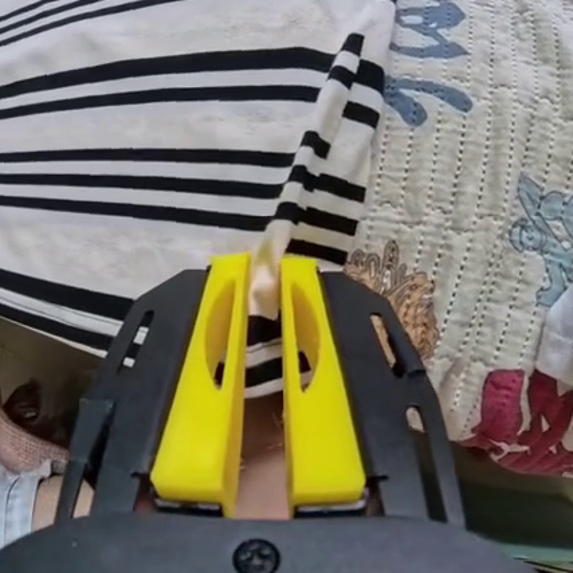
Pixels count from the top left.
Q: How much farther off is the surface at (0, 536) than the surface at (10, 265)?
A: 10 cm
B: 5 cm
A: B
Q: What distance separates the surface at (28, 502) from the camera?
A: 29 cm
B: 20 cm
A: A
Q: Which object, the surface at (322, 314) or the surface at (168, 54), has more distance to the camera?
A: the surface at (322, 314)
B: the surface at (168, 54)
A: B
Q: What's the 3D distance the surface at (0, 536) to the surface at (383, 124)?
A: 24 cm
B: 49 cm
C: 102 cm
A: B
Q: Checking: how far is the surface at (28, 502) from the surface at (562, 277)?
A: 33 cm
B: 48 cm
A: B
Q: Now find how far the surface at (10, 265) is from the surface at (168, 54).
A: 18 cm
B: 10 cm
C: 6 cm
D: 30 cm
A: A
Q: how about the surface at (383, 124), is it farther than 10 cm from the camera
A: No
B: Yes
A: B
